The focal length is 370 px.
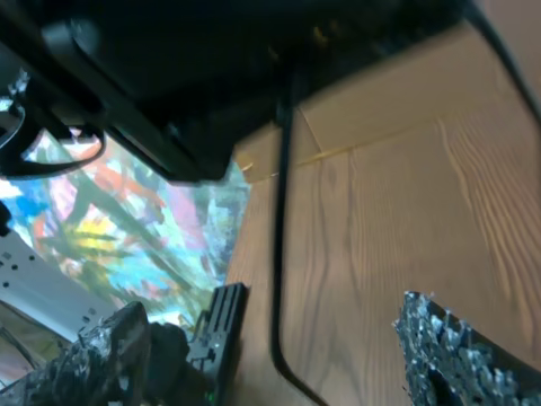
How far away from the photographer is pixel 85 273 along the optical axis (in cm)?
136.8

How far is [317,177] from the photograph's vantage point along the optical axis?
2.719 feet

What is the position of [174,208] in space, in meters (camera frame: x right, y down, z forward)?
(-0.287, 0.015, 1.086)

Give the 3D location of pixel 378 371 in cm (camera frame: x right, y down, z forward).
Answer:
(13.1, 20.6, 44.7)

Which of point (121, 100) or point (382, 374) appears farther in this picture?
point (382, 374)

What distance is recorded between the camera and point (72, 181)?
108.6 cm

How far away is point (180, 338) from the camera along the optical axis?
0.464 meters

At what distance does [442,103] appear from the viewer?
75.8cm

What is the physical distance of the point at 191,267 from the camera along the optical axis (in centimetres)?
123.9

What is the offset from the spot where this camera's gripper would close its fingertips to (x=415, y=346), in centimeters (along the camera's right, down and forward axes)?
(3.5, -0.2, -1.1)

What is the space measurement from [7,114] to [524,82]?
85.3cm

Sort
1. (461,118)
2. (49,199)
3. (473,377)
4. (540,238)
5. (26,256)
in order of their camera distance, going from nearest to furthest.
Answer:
1. (473,377)
2. (26,256)
3. (540,238)
4. (461,118)
5. (49,199)

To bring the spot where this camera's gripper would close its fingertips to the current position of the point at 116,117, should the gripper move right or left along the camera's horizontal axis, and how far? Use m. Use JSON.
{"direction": "left", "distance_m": 0.038}

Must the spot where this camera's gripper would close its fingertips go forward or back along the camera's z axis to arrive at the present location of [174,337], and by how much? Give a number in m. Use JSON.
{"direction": "forward", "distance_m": 0.361}

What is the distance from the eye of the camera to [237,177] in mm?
974

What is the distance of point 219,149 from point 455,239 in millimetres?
521

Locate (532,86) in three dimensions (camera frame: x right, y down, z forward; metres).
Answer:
(0.507, -0.226, 0.708)

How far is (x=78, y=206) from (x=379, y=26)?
4.106 ft

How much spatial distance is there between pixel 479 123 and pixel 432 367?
74.7cm

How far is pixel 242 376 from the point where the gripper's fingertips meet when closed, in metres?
0.492

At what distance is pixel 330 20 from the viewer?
72mm

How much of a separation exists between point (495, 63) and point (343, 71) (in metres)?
0.780

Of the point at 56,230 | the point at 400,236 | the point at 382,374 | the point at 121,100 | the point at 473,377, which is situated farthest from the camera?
the point at 56,230

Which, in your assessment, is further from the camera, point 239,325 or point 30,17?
point 239,325

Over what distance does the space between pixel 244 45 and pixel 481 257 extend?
519 mm

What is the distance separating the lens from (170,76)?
0.080 metres

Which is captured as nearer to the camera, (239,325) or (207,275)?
(239,325)
